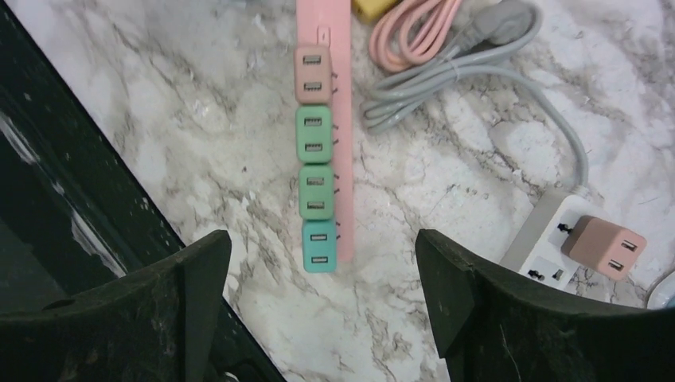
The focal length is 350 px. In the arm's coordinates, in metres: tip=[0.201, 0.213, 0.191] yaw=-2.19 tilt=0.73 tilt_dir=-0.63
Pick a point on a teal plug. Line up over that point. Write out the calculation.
Teal plug: pixel (319, 246)
Spot straight below the gripper: (327, 197)
Offset right in the image ≈ -0.006 m
Offset up in the image ≈ -0.038 m
Image right, in the arm's axes = (cos(yaw), sin(yaw)) = (cos(-2.19), sin(-2.19)) = (-0.580, -0.814)
Image up, in the arm's axes = (-sin(yaw), cos(yaw)) = (0.814, -0.580)
Move = offset right × image right + offset up × image up = -0.006 × (-0.580, -0.814) + (-0.038) × (0.814, -0.580) = (-0.027, 0.027) m
Target = tip + move = (0.201, 0.213) + (-0.027, 0.027) = (0.174, 0.240) m
Distance to move = √((-0.027)² + 0.027²) = 0.038 m
Already lined up (within 0.02 m)? 0.038 ≥ 0.02, so no
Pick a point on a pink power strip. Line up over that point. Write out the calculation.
Pink power strip: pixel (333, 36)
Spot straight below the gripper: (327, 197)
Offset right in the image ≈ 0.007 m
Offset up in the image ≈ 0.125 m
Image right, in the arm's axes = (cos(yaw), sin(yaw)) = (cos(-2.19), sin(-2.19)) = (-0.580, -0.814)
Image up, in the arm's axes = (-sin(yaw), cos(yaw)) = (0.814, -0.580)
Move = offset right × image right + offset up × image up = 0.007 × (-0.580, -0.814) + 0.125 × (0.814, -0.580) = (0.098, -0.078) m
Target = tip + move = (0.201, 0.213) + (0.098, -0.078) = (0.299, 0.135) m
Distance to move = √(0.098² + (-0.078)²) = 0.125 m
Already lined up (within 0.02 m)? 0.125 ≥ 0.02, so no
